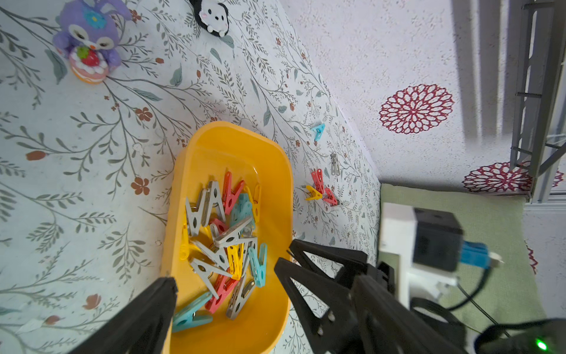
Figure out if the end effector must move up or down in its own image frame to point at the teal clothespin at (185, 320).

It's down.

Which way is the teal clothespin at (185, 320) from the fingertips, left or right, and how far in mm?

93 millimetres to the left to line up with the teal clothespin at (185, 320).

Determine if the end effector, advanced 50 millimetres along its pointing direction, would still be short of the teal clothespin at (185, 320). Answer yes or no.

Yes.

